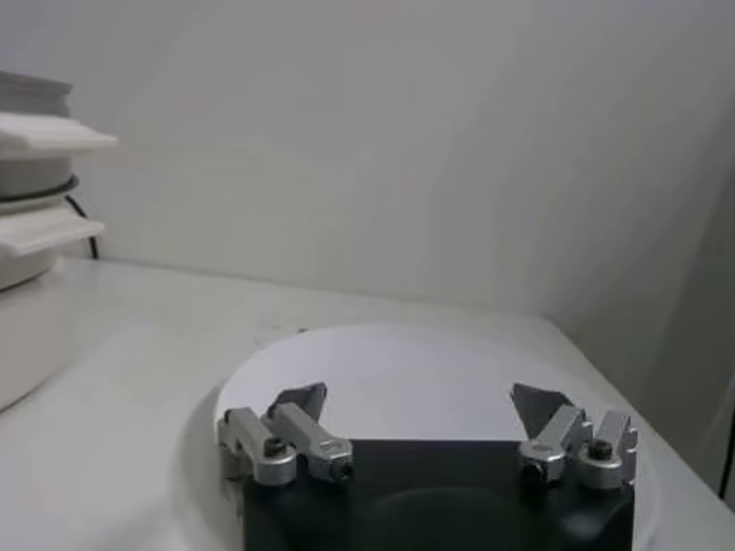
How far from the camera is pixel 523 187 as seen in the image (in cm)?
63.8

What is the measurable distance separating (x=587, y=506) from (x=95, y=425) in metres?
0.328

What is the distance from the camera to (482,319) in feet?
2.140

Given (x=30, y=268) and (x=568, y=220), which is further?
(x=568, y=220)

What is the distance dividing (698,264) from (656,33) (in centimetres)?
31.6

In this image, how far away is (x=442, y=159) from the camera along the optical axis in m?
0.629

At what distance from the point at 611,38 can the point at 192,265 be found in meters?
0.611

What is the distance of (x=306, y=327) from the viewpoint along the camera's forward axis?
1.822ft

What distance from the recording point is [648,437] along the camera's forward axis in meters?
0.421

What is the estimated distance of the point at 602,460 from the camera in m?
0.144

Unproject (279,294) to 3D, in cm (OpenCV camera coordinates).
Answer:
(-11.3, 2.4, 64.3)

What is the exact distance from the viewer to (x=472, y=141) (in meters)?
0.622

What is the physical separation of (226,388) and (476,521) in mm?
260

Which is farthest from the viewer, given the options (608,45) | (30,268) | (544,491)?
(608,45)

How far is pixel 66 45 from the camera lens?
0.606 metres

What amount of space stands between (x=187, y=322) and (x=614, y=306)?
0.568 metres

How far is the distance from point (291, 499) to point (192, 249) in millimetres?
582

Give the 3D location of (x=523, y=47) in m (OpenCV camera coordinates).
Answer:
(0.191, -0.279, 0.588)

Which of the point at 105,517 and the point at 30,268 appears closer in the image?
the point at 105,517

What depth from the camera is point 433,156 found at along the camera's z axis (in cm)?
62.8

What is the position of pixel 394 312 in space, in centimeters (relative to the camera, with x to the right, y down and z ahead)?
(3.6, 4.8, 64.1)

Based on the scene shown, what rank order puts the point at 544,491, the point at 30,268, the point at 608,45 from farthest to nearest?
the point at 608,45, the point at 30,268, the point at 544,491

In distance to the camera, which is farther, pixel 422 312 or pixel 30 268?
pixel 422 312
